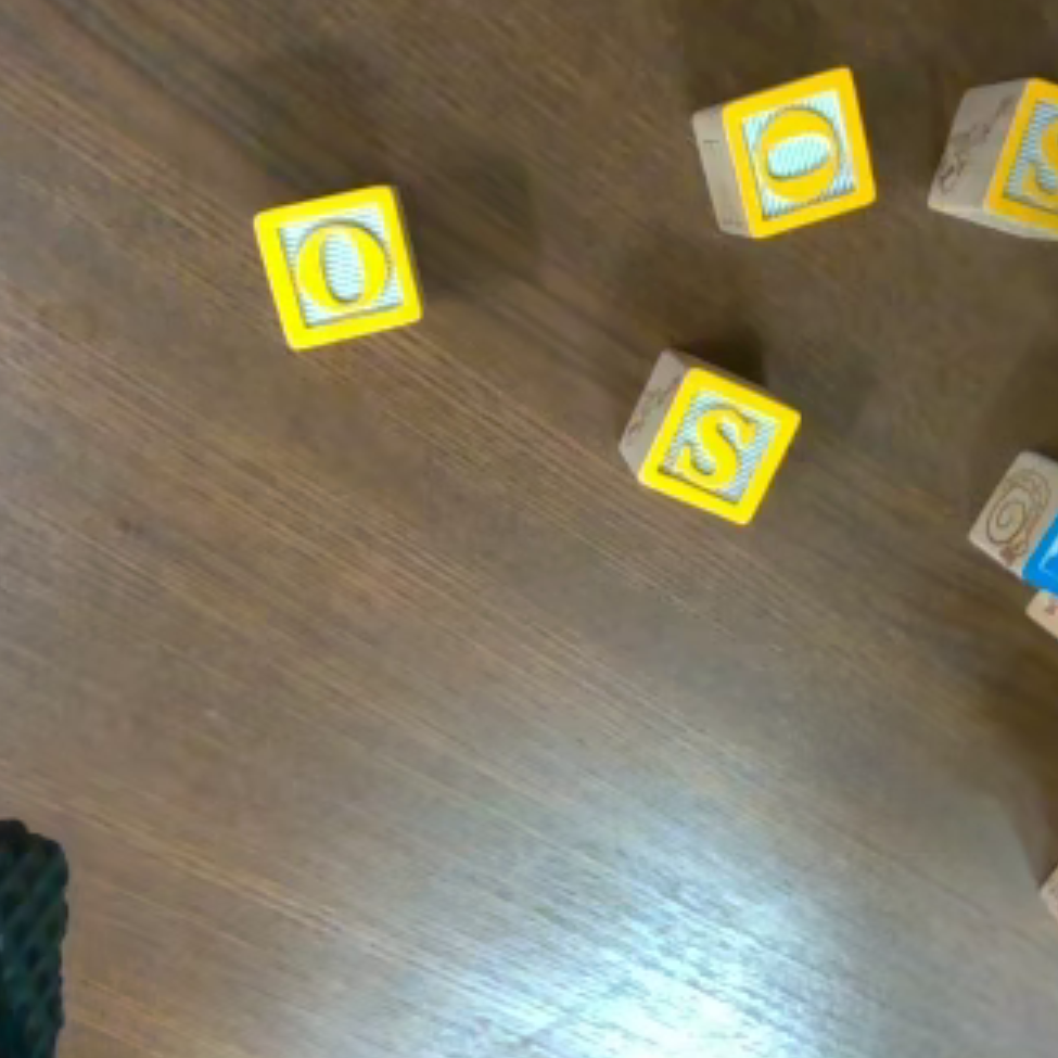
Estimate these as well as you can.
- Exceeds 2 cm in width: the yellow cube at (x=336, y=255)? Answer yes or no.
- yes
